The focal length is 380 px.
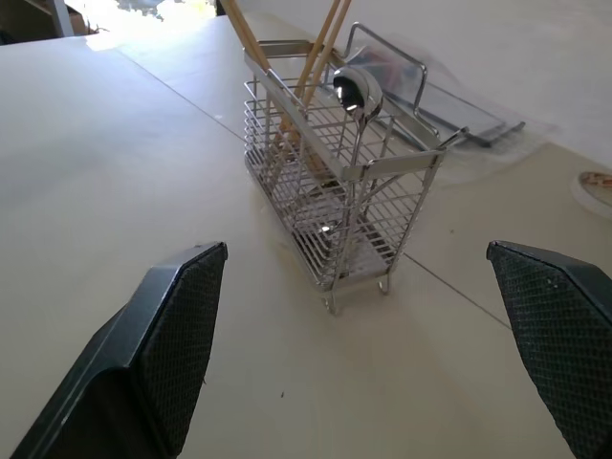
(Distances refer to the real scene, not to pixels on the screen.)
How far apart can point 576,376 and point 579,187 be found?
0.522m

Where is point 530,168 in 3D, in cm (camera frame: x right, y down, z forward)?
(32.0, -8.4, 52.2)

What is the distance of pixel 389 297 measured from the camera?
328 millimetres

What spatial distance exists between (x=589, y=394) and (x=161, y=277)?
8.2cm

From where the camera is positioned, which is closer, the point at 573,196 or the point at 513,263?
the point at 513,263

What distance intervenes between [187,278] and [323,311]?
24.5 cm

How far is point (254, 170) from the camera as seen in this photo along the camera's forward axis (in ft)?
1.395

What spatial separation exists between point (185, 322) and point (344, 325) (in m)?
0.244

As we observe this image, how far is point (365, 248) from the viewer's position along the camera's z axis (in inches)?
13.28

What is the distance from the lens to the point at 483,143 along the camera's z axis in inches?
21.80

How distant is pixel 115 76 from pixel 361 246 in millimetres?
510

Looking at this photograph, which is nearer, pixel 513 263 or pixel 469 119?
pixel 513 263

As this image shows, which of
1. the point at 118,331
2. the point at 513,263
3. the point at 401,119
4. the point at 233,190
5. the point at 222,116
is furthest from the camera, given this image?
the point at 222,116

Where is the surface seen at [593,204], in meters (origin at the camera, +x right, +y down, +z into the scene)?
(0.369, -0.031, 0.470)

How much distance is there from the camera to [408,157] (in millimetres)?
235

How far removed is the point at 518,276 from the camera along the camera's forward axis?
0.089 metres

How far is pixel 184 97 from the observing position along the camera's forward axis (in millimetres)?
572

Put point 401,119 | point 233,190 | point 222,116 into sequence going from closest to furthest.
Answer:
point 401,119
point 233,190
point 222,116

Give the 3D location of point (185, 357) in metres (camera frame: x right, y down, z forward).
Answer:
(-0.023, 0.025, 0.073)

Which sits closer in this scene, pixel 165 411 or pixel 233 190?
pixel 165 411

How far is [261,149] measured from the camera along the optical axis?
42.7 cm

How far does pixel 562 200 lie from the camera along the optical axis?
477mm
